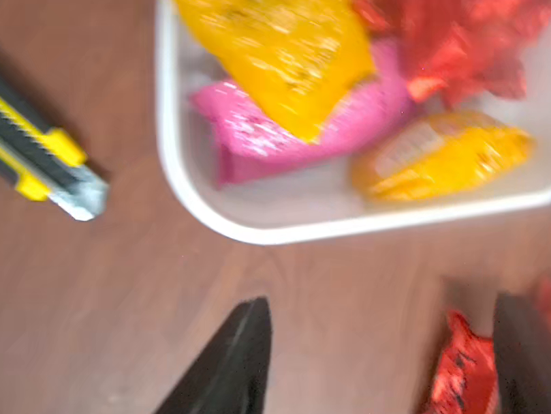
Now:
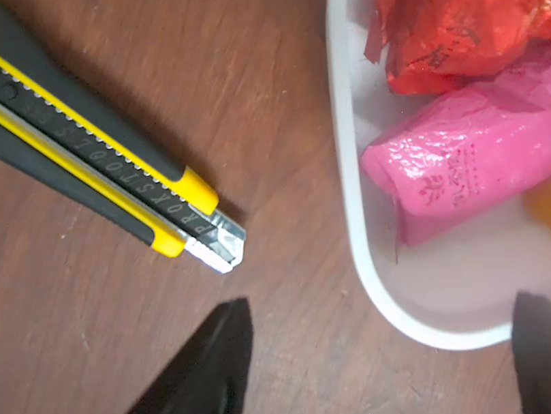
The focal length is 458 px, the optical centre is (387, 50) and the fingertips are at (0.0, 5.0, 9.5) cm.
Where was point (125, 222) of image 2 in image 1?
out of view
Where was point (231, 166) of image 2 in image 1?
[101, 133]
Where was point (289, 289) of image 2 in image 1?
[146, 245]
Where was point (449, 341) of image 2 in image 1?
[254, 236]
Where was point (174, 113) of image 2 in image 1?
[55, 87]
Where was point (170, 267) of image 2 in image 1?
[37, 216]
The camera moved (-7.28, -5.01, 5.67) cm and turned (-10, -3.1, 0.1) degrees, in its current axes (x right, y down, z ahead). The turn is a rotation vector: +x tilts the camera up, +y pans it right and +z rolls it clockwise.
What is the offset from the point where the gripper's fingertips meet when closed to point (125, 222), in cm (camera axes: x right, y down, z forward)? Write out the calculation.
Same point in image 1: out of view, so can't triangulate
Depth by eye ≈ 17.8 cm
Right of the camera ≈ -10.2 cm
Down from the camera ≈ 6.2 cm
From the fingertips = (right, down, depth) − fingertips = (-10.2, 6.2, 17.8) − (0.0, 5.0, 9.5) = (-10.2, 1.2, 8.3) cm
If I closed now, would that point be between the fingertips? no
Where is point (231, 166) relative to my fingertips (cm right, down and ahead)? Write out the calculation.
Same point in image 1: (101, 133)
Lens distortion: small
Corrected for the turn = (101, 133) rotated by (10, 3.1, -0.1) degrees = (139, 51)
Disparity in y = 51 − 166 = -115 px
Pixels from centre = 51 − 50 = 1 px
Depth = (focal length × move down − pixels from centre × move ahead) ÷ disparity = (458 × (-5.01) − 1 × 5.67) ÷ (-115) = (-2294.58 − 5.67) ÷ (-115) = -2300.25 ÷ (-115) = 20.0 cm
Right of the camera ≈ -6.8 cm
Down from the camera ≈ 4.8 cm
From the fingertips = (right, down, depth) − fingertips = (-6.8, 4.8, 20.0) − (0.0, 5.0, 9.5) = (-6.8, -0.2, 10.5) cm
If I closed now, would that point be between the fingertips? no
